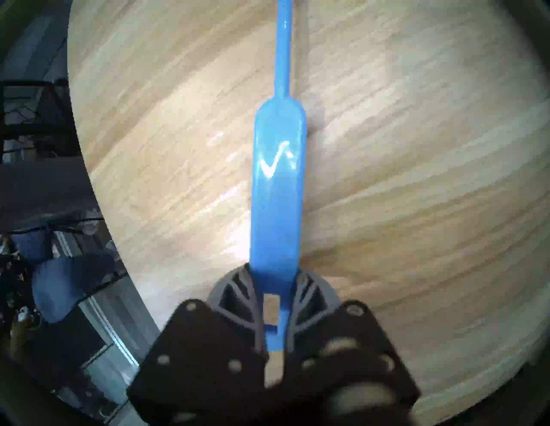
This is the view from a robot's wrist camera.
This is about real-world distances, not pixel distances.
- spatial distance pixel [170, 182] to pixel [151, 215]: 1.2 inches.
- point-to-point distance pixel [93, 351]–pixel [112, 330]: 10.7 inches.
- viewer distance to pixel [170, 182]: 4.9 inches.
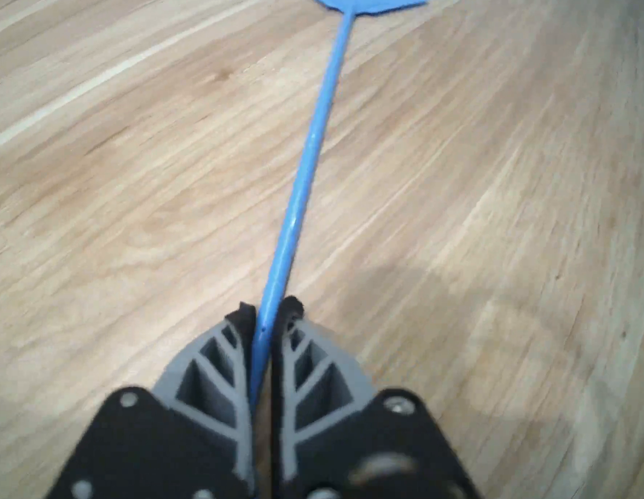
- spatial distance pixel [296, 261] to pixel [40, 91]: 7.2 inches.
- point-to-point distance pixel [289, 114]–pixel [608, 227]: 6.2 inches.
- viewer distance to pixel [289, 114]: 6.7 inches.
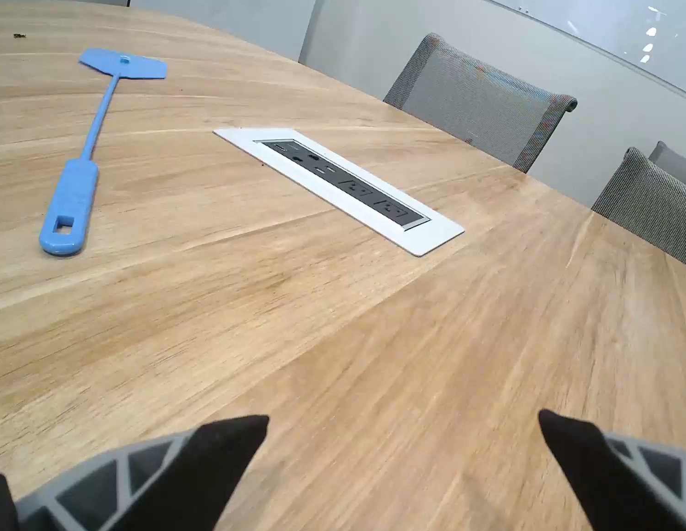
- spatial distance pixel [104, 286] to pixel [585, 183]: 98.9 inches.
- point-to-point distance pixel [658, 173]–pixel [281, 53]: 97.1 inches.
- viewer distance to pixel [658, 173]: 30.7 inches.
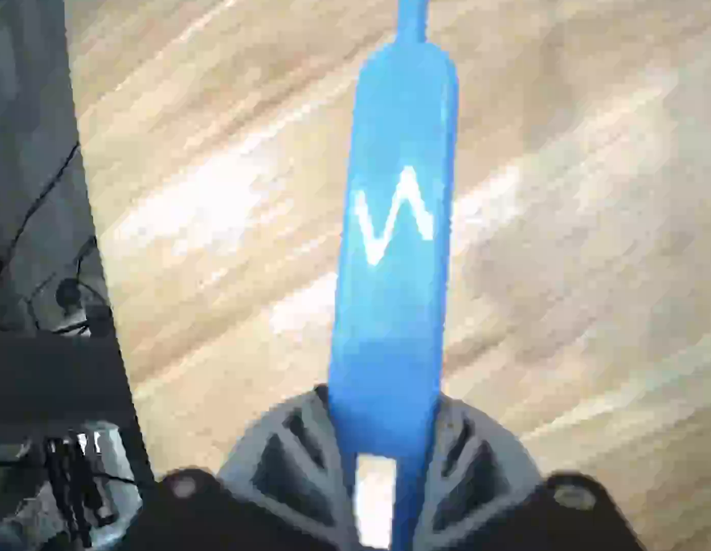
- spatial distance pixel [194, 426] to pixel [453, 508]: 7.0 inches.
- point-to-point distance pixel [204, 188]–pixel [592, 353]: 7.6 inches.
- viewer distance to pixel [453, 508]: 3.3 inches.
